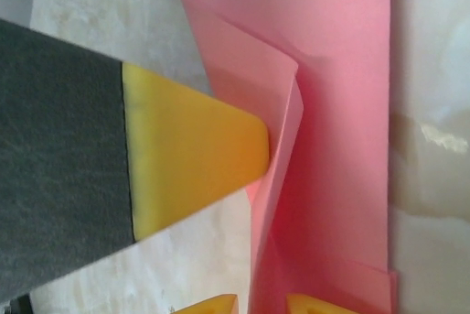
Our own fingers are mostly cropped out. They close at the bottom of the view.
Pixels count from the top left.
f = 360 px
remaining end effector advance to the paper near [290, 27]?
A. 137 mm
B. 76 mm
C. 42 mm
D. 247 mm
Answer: C
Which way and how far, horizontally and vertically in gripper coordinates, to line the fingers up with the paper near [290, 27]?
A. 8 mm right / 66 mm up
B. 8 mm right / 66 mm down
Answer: A
